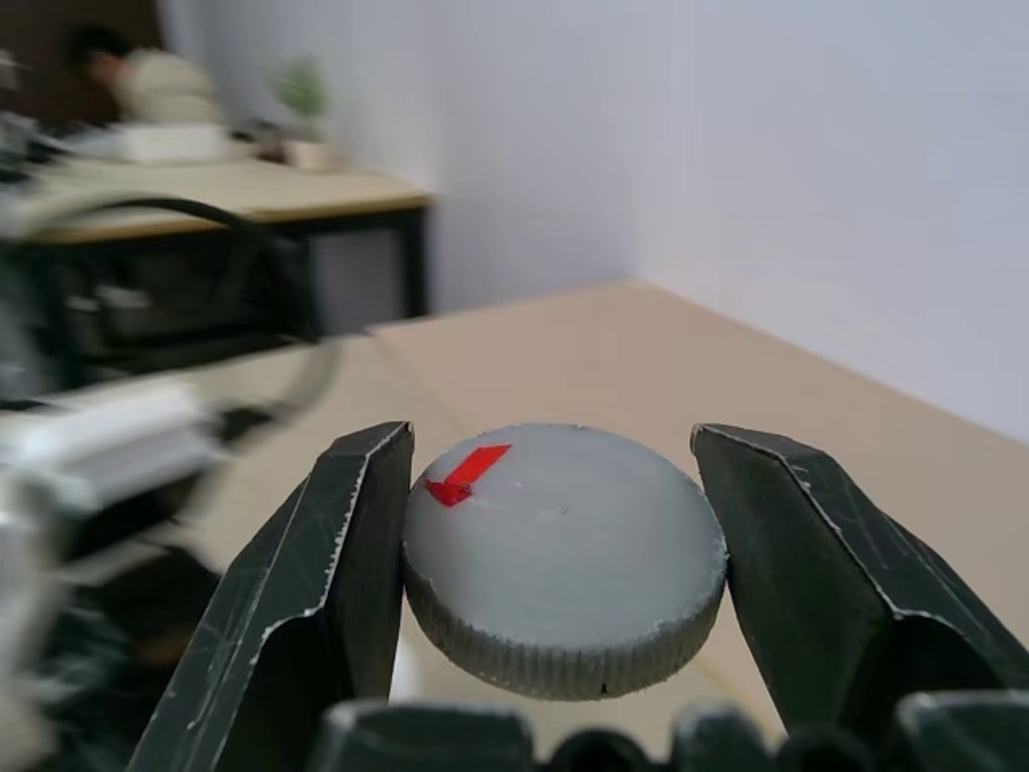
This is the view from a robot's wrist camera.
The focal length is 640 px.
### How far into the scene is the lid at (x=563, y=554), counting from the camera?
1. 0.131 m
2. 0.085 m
2. 0.085 m

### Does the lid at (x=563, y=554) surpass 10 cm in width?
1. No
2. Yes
1. No

